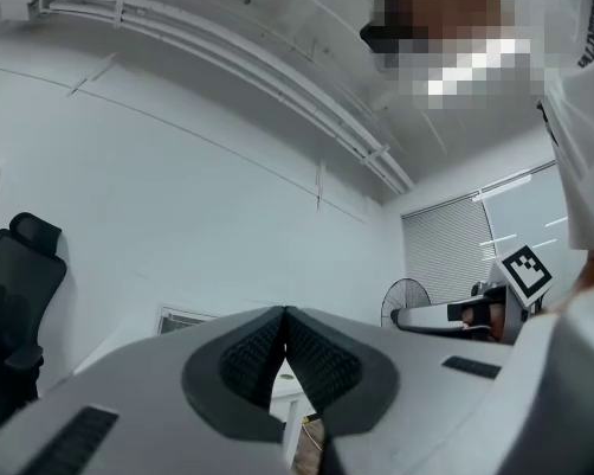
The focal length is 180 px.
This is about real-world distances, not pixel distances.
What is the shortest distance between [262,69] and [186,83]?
75.9 centimetres

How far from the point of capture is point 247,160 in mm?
1393

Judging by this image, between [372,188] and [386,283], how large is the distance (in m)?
1.44

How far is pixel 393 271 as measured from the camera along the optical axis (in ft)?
7.54

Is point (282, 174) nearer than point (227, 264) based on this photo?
No

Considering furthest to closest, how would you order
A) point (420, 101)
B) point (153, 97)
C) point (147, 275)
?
point (420, 101) → point (153, 97) → point (147, 275)

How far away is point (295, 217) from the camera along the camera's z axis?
5.188 feet

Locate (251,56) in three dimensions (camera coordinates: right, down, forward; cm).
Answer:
(-33.8, -145.5, 99.0)

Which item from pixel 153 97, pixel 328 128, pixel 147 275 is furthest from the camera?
pixel 328 128

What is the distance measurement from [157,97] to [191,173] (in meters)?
0.81

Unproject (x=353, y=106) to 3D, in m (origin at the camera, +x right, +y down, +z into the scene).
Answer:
(0.805, -1.765, 2.024)

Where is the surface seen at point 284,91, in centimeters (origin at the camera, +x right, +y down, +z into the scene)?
(-8.7, -127.6, 127.2)

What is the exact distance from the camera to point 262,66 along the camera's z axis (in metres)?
1.08

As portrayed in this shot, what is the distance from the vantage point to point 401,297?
1.76 meters

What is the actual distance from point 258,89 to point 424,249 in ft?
9.38

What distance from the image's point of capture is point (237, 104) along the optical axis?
4.745 feet

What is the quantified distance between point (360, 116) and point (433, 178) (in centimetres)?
136.4

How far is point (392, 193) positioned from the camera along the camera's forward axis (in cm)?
261.0

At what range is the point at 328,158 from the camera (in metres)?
2.14

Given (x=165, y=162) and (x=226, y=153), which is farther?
(x=226, y=153)

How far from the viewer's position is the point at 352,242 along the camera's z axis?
2.02 metres

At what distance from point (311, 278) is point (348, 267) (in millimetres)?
537

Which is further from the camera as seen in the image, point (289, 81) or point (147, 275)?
point (289, 81)
